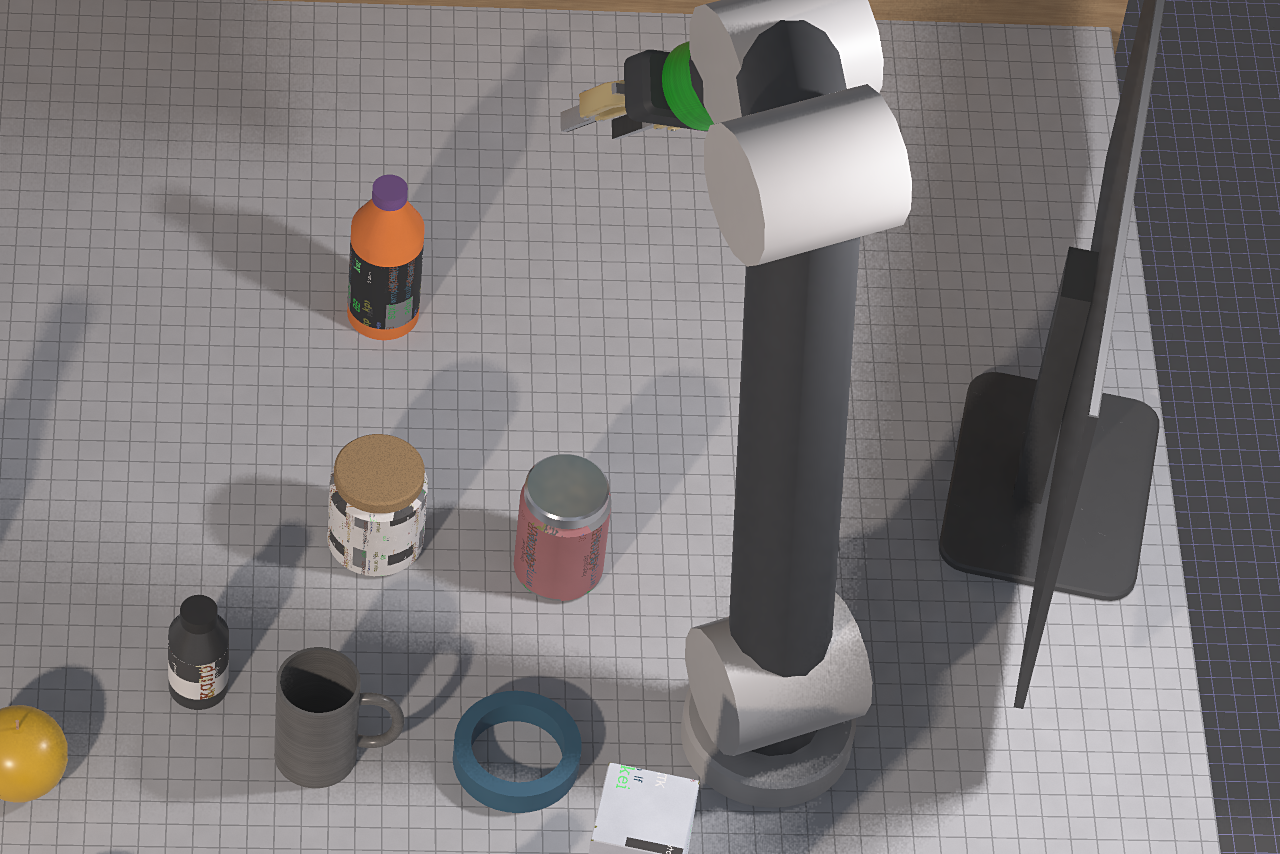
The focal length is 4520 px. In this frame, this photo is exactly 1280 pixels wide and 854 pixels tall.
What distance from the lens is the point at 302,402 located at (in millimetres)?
3885

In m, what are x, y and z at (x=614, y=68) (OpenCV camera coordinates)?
(-0.023, -0.330, 4.157)

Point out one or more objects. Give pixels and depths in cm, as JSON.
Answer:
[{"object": "bottle", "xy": [385, 262], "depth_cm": 385.3}, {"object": "mug", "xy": [323, 717], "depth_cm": 356.3}]

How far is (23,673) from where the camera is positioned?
368.8 cm

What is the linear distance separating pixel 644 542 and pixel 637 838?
482 mm

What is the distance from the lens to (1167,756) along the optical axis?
3.73 metres

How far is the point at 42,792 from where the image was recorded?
141.03 inches

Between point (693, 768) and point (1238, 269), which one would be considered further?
point (1238, 269)

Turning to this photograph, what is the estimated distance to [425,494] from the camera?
373.2 centimetres

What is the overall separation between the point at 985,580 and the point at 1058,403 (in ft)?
0.56

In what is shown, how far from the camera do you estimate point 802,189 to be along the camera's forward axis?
321.6 cm

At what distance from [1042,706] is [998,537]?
6.66 inches

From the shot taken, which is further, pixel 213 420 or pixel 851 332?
pixel 213 420

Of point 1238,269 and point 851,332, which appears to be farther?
point 1238,269

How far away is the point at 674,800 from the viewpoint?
134.32 inches

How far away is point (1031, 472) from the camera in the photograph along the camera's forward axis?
3.84 metres

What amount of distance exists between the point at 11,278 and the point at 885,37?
85.4 cm

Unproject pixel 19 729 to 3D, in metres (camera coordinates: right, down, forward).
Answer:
(-0.490, 0.239, 3.567)
